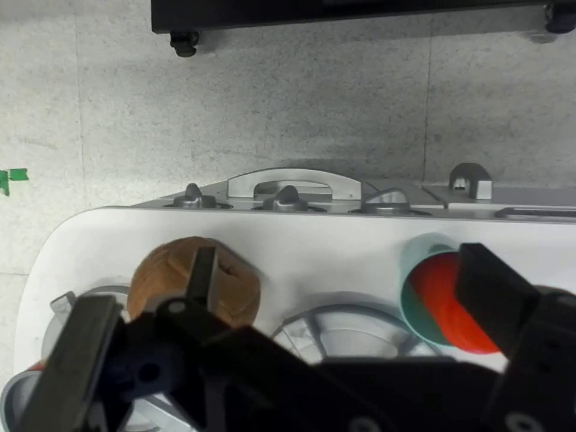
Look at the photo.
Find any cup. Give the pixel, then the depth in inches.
(423, 315), 8.2 inches

